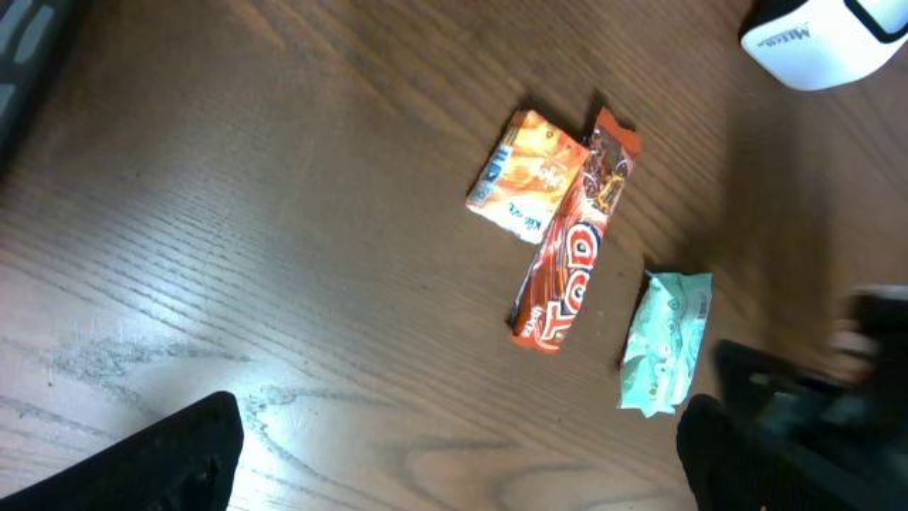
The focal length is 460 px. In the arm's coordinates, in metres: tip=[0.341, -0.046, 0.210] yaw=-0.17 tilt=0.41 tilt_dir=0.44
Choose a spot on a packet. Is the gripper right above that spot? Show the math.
Packet: pixel (549, 297)
Where the gripper would land: (340, 237)
Error right in the picture ≈ 0.142 m
Error up in the picture ≈ -0.047 m
Picture right, in the arm's axes = (cos(yaw), sin(yaw)) = (cos(-0.17), sin(-0.17)) = (0.986, -0.169)
Picture up, in the arm's axes = (-sin(yaw), cos(yaw)) = (0.169, 0.986)
Move = error right × picture right + error up × picture up = 0.142 × (0.986, -0.169) + (-0.047) × (0.169, 0.986) = (0.132, -0.070) m
New position = tip + move = (0.341, -0.046) + (0.132, -0.070) = (0.473, -0.116) m
Distance to move = √(0.132² + (-0.070)²) = 0.149 m
Lined up (within 0.02 m)? 0.149 ≥ 0.02, so no
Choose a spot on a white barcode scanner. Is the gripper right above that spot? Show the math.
White barcode scanner: pixel (820, 41)
Where the gripper would land: (340, 237)
Error right in the picture ≈ 0.317 m
Error up in the picture ≈ 0.131 m
Picture right, in the arm's axes = (cos(yaw), sin(yaw)) = (cos(-0.17), sin(-0.17)) = (0.986, -0.169)
Picture up, in the arm's axes = (-sin(yaw), cos(yaw)) = (0.169, 0.986)
Move = error right × picture right + error up × picture up = 0.317 × (0.986, -0.169) + 0.131 × (0.169, 0.986) = (0.335, 0.076) m
New position = tip + move = (0.341, -0.046) + (0.335, 0.076) = (0.676, 0.030) m
Distance to move = √(0.335² + 0.076²) = 0.344 m
Lined up (within 0.02 m)? 0.344 ≥ 0.02, so no
